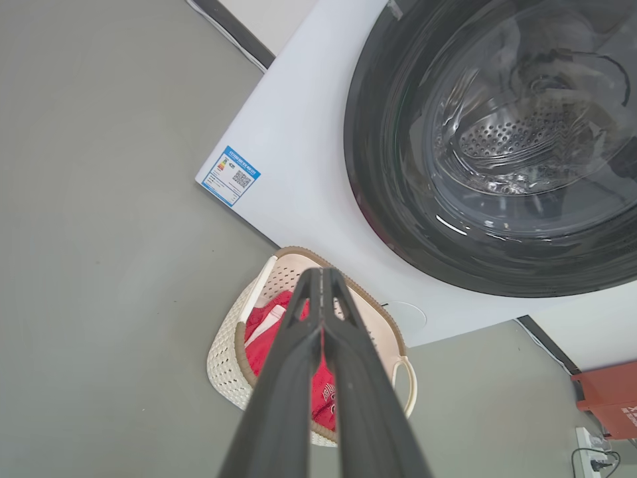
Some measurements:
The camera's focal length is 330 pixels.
**How much distance separates the camera from point [358, 44] (inches)? Say it as you would aloud.**
Sixteen inches.

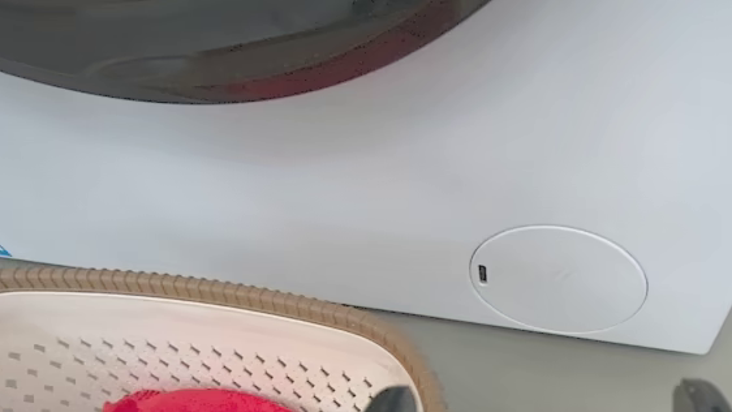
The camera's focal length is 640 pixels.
**How much distance separates the camera from point [132, 125] (inches)? Say it as you would aloud.**
Fifteen inches.

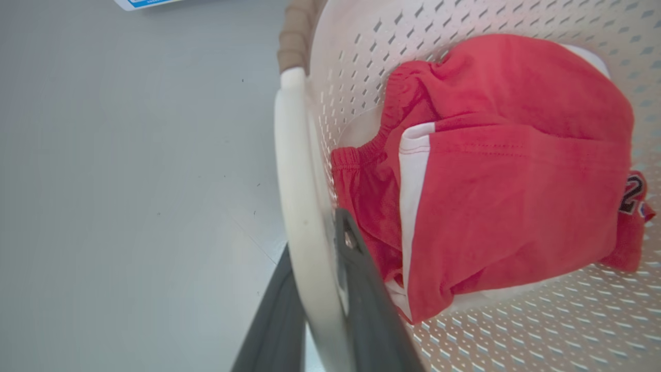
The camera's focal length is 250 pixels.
**How much distance separates the camera from point [247, 261] (inches)? Say it as you would aloud.**
Eleven inches.

